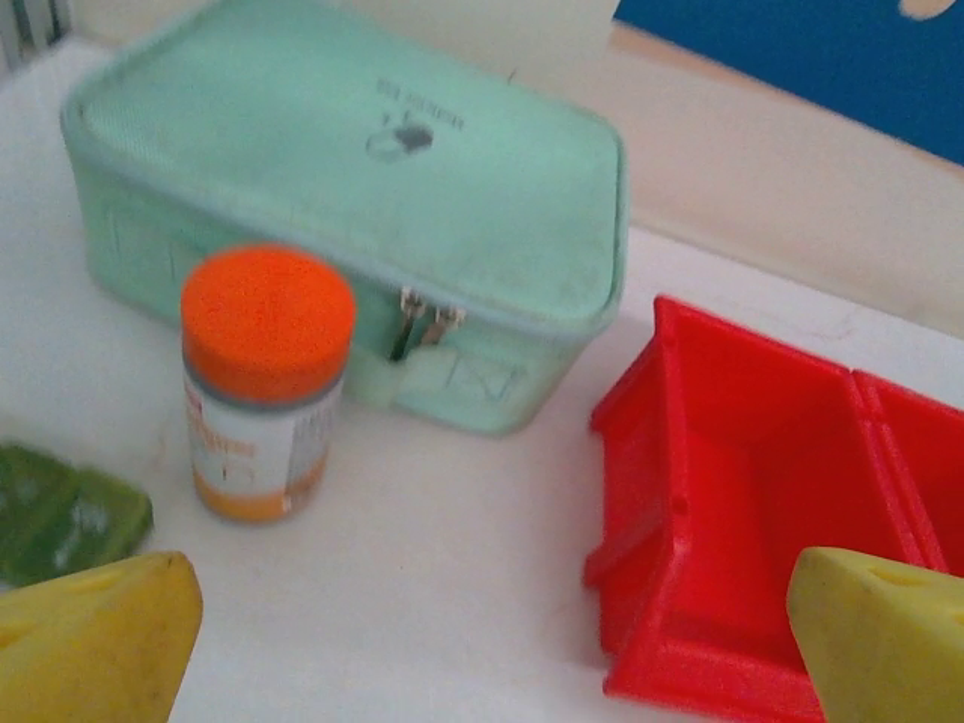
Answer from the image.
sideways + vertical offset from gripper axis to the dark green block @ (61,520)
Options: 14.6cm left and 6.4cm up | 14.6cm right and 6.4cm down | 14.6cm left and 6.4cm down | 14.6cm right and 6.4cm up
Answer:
14.6cm left and 6.4cm down
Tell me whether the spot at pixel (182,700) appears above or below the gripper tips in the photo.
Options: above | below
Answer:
below
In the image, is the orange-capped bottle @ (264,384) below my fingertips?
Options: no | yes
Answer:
no
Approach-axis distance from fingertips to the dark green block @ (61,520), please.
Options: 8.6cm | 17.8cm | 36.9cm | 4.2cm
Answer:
8.6cm
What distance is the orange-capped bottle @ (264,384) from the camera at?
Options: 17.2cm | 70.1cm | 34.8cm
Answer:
17.2cm
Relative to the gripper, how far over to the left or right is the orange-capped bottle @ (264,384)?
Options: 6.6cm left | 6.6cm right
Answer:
6.6cm left
